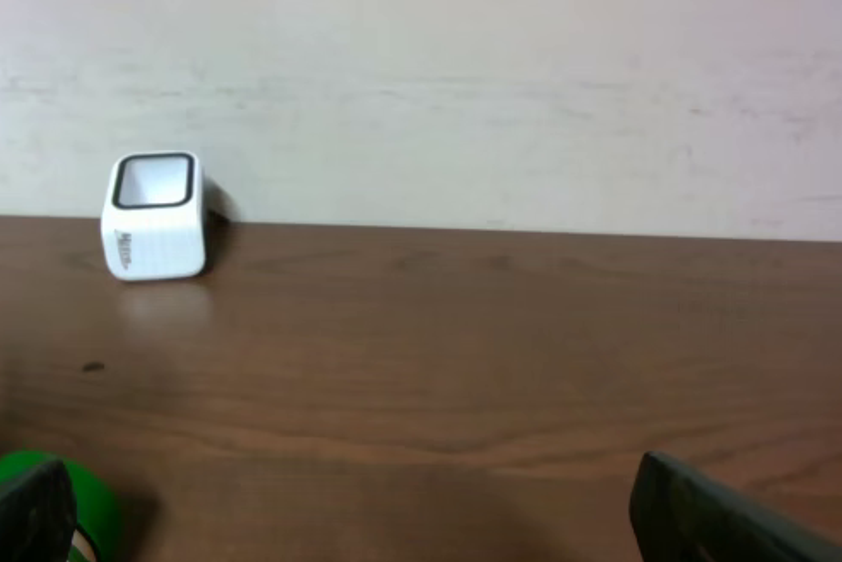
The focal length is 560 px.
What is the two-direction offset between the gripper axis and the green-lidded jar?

Left 4.3 inches / down 4.8 inches

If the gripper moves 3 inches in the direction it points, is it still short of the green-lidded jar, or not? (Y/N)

Y

